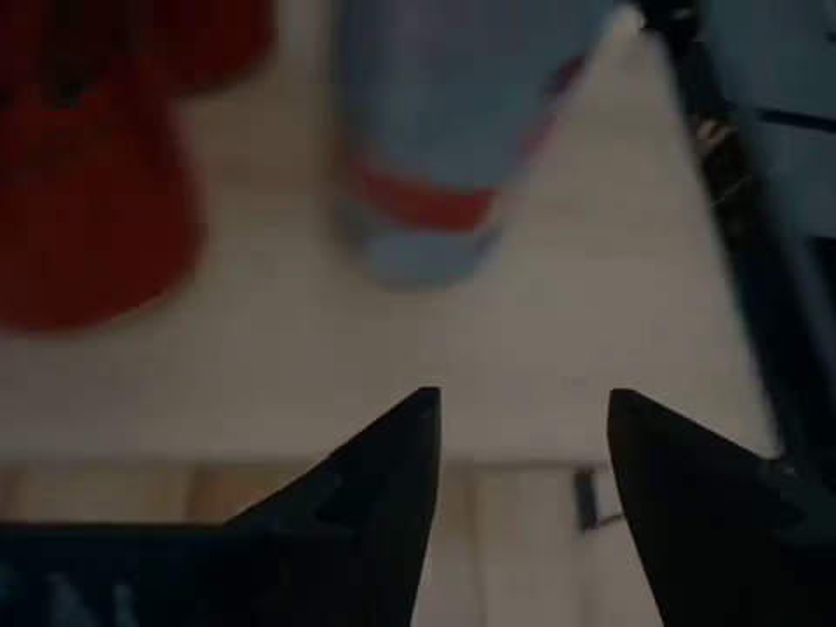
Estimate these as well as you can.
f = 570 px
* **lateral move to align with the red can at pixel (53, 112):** 9 centimetres to the left
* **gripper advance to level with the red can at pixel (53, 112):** 1 centimetre
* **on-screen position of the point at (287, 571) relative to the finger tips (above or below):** Below
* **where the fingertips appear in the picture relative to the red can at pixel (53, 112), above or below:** Below
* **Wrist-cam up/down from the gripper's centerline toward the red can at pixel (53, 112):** Up
